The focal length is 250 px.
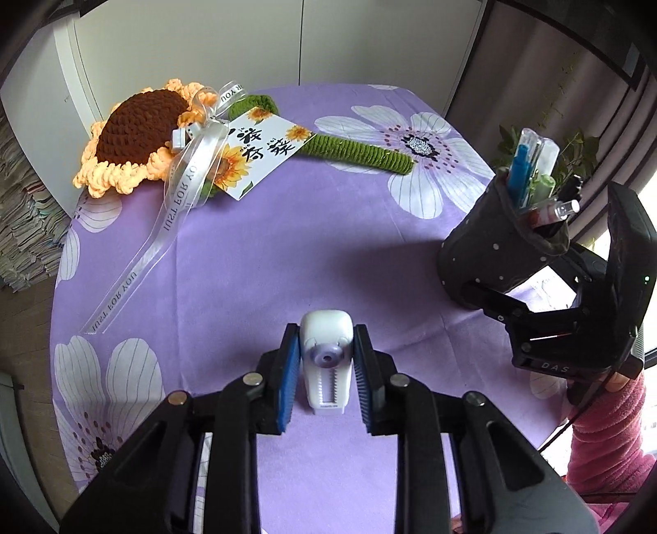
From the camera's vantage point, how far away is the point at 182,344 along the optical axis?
0.155m

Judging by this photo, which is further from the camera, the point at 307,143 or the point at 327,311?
the point at 307,143

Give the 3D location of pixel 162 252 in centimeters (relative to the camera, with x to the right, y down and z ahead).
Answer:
(-14.7, -1.4, 18.7)

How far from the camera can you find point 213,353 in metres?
0.155

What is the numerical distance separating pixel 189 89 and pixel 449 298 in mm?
388

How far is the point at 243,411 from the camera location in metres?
0.061

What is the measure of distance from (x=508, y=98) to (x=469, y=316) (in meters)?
0.774

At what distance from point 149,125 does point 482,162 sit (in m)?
0.431

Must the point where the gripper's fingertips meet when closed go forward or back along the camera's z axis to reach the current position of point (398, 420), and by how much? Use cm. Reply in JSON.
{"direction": "back", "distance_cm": 6.6}

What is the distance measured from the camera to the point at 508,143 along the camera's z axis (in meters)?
0.434

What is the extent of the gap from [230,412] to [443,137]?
39.7 centimetres

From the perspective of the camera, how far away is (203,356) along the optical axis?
6.03 inches

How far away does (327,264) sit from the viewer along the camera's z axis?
19.7cm

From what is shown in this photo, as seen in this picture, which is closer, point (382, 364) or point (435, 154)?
point (382, 364)

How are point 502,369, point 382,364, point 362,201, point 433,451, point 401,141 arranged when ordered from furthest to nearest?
point 401,141
point 362,201
point 502,369
point 382,364
point 433,451

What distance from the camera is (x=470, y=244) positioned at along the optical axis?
0.154 m

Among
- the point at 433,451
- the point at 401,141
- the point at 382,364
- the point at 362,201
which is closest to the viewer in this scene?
the point at 433,451

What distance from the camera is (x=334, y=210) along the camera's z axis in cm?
22.3

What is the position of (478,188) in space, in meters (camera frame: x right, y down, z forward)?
(0.187, -0.101, 0.267)

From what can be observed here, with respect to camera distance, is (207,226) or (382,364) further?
(207,226)

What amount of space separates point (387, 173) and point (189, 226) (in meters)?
0.208

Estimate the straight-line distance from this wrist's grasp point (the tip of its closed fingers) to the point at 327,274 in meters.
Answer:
0.069

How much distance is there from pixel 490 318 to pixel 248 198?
0.806 ft

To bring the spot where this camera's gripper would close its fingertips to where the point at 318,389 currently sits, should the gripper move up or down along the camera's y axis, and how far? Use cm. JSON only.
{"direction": "down", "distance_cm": 3.0}

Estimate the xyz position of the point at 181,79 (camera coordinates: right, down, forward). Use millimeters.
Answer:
(-341, -434, 381)

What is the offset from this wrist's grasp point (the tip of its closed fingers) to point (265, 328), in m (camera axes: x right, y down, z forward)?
(-0.045, 0.007, 0.038)

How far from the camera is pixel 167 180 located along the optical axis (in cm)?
18.0
